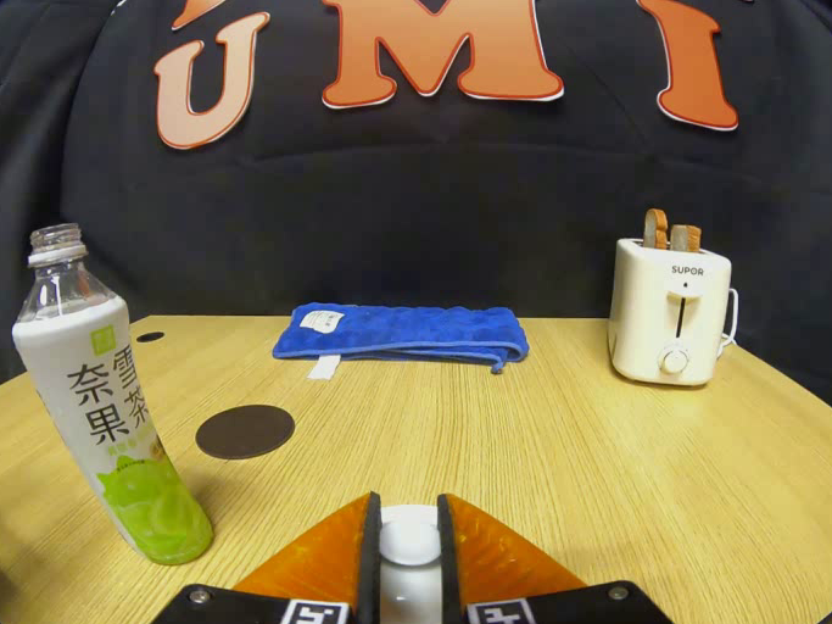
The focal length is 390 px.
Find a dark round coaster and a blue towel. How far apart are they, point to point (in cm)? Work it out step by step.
Dark round coaster: pixel (246, 430), depth: about 31.9 cm
Blue towel: pixel (370, 333), depth: about 53.0 cm
Gap in the image plane: about 13.6 cm
Depth gap = 53.0 - 31.9 = 21.1 cm
Total distance = sqrt(gap in the image plane^2 + depth gap^2) = sqrt(13.6^2 + 21.1^2) = 25.1 cm
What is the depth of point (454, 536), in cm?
11.0
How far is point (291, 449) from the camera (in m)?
0.292
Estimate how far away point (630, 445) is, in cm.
26.3
